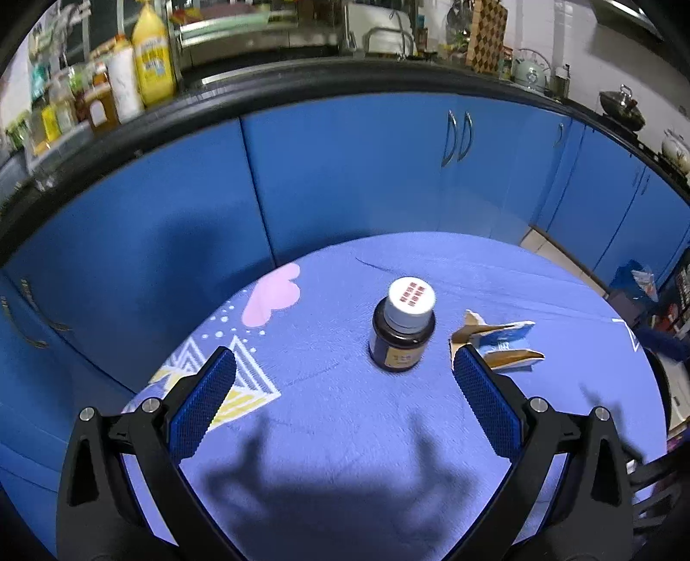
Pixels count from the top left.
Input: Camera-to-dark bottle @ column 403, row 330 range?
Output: Roughly 16.3 cm.
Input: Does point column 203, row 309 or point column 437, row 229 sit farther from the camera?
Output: Point column 437, row 229.
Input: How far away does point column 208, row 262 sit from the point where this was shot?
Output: Roughly 31.0 cm.
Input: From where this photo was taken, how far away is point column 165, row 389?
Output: Roughly 17.4 cm.
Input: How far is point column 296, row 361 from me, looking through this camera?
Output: Roughly 20.1 cm.
